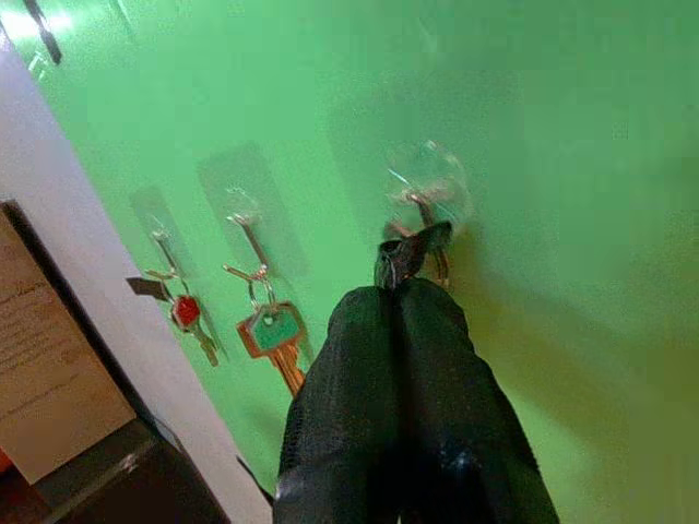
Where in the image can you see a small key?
(407, 249)

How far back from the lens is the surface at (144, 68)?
About 7 in

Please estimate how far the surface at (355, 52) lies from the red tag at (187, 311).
About 8 in

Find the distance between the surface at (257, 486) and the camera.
About 16 in

